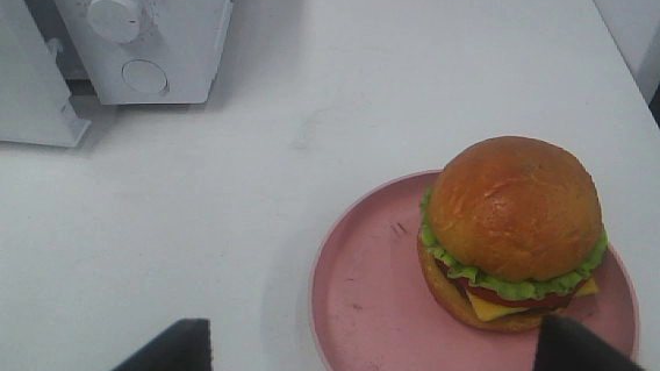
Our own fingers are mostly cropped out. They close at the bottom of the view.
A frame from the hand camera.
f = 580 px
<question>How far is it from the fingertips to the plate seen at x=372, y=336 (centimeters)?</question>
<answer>Around 26.6 centimeters.</answer>
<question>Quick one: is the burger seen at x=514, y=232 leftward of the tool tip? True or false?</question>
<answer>False.</answer>
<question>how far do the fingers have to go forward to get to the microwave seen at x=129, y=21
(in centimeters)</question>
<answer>Around 35.5 centimeters.</answer>
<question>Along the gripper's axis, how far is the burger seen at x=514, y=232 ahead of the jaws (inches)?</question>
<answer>Around 7.8 inches.</answer>
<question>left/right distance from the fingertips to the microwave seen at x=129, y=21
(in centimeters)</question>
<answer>Left: 17.2 centimeters.</answer>
